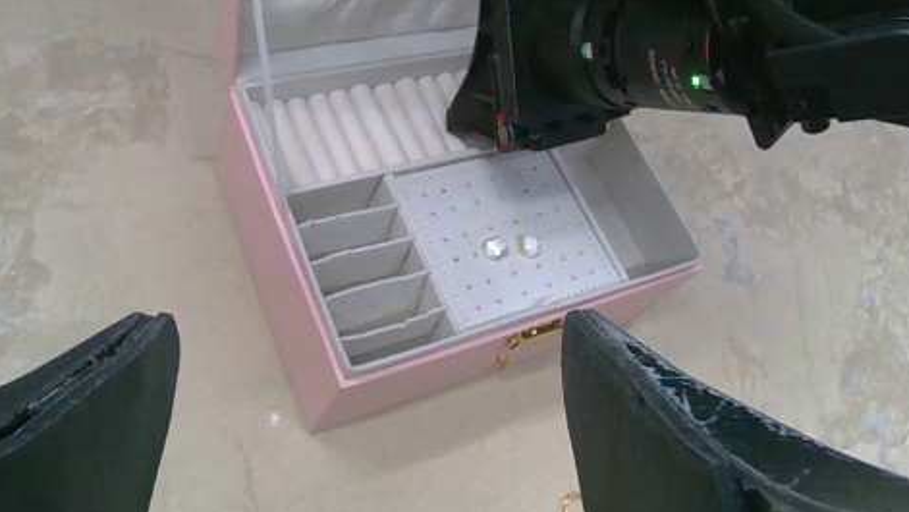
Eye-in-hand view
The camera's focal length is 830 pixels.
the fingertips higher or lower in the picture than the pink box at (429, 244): lower
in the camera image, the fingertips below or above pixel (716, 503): above
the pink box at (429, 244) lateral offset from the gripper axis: 18 millimeters right
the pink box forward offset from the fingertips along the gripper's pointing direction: 188 millimeters
